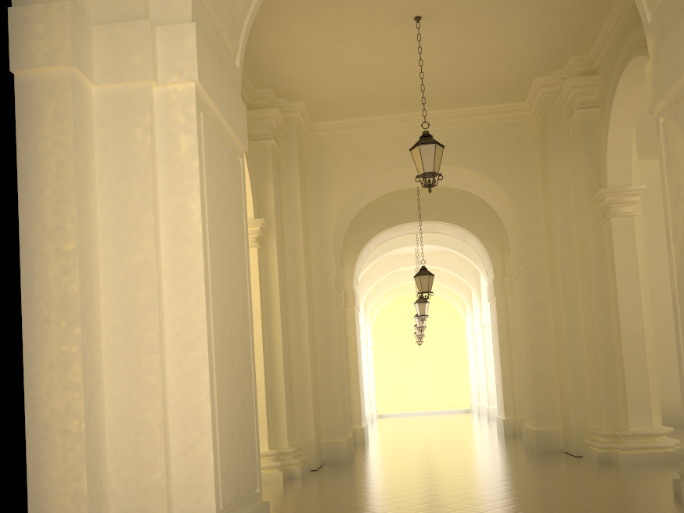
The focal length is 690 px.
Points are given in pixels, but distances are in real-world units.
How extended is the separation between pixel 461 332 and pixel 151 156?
35588 mm

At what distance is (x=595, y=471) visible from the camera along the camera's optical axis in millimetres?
9399

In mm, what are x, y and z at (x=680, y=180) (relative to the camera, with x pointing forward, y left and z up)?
(5545, -2687, 598)

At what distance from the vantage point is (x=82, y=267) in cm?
451

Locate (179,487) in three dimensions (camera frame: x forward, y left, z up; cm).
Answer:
(451, 111, -156)

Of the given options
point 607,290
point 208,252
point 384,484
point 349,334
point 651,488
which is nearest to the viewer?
point 208,252

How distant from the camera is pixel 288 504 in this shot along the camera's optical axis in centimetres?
812

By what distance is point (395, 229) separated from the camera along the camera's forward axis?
60.3 feet

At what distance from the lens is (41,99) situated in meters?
4.69

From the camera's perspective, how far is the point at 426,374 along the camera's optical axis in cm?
3886

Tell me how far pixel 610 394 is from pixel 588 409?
2.68ft

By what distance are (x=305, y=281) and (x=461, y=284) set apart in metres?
19.0

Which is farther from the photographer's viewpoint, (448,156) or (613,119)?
(448,156)

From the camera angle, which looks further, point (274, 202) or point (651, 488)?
point (274, 202)

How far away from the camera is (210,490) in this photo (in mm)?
4480

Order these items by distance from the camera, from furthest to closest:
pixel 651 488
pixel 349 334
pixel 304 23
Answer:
pixel 349 334
pixel 304 23
pixel 651 488

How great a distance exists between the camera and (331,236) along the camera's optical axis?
13501 millimetres

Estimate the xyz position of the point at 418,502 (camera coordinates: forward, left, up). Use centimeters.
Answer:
(770, -89, -286)

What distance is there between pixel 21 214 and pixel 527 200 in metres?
10.4

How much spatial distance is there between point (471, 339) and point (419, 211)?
17000 millimetres

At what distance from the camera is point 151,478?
444 centimetres

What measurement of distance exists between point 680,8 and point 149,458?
5.13 m
